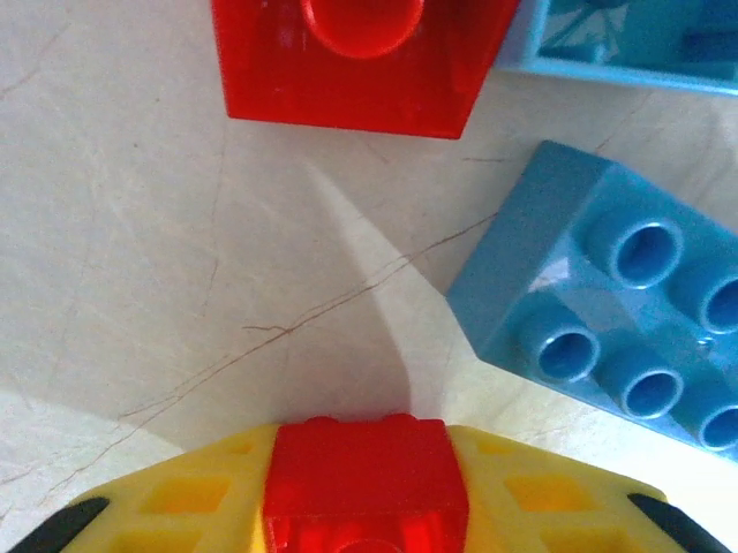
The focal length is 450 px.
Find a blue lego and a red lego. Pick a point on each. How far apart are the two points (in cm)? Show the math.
Blue lego: at (595, 290), depth ~ 6.1 cm
Red lego: at (388, 66), depth ~ 5.5 cm
Offset in the image plane ~ 4.0 cm
Depth offset = 6.1 - 5.5 = 0.6 cm
Straight-line distance = sqrt(offset in the image plane**2 + depth offset**2) = sqrt(4.0**2 + 0.6**2) = 4.0 cm
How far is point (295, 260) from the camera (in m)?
0.076
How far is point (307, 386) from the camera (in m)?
0.088
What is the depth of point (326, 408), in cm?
9.0
